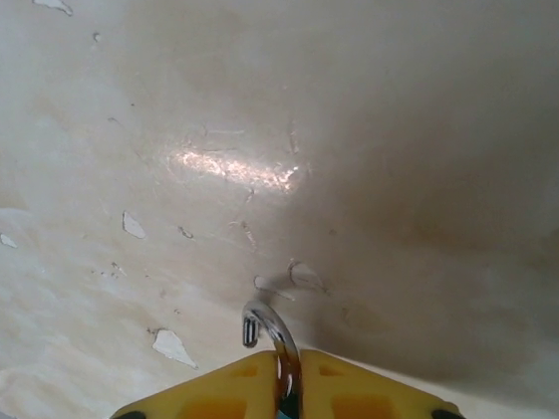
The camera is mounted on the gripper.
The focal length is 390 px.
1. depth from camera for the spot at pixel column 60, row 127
3.8 in
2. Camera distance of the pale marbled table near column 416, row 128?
2.7 in
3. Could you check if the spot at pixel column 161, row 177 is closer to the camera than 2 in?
no
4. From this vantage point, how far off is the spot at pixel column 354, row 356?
3.8 in
